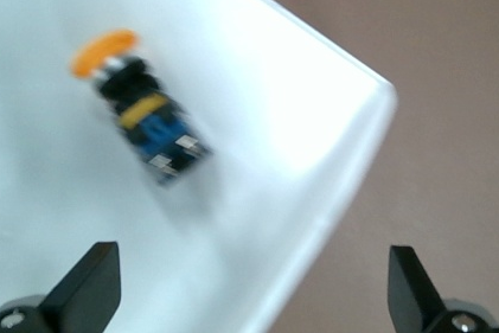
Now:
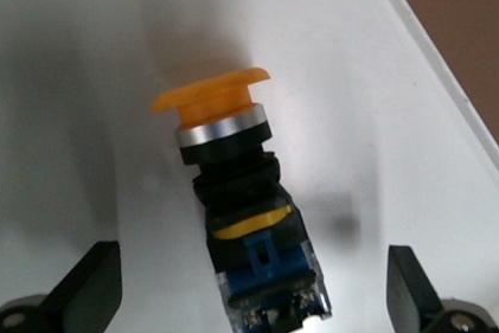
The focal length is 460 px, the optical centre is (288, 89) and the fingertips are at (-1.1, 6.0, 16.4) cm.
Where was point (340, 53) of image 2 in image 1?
[190, 9]
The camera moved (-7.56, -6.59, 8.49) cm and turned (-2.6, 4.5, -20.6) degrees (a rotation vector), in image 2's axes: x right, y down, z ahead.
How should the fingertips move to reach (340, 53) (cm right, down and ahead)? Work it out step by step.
In image 1: (190, 9)
Lens distortion: small
With the camera's turn undone = (190, 9) rotated by (2.6, -4.5, 20.6) degrees = (191, -51)
Disparity in x = 191 - 340 = -149 px
Pixels from centre = 191 - 288 = -97 px
Depth = (focal length * move right - pixels from centre * move ahead) / disparity = (460 * (-7.56) - (-97) * 8.49) / (-149) = (-3477.6 - (-823.53)) / (-149) = -2654.07 / (-149) = 17.8 cm
Right of the camera = (x - centre x) * depth / focal length = (340 - 288) * 17.8 / 460 = 2.0 cm
Down from the camera = (y - centre y) * depth / focal length = (53 - 89) * 17.8 / 460 = -1.4 cm
Offset = (right, down, depth) - fingertips = (2.0, -1.4, 17.8) - (-1.1, 6.0, 16.4) = (3.1, -7.4, 1.4) cm
Between the fingers? no
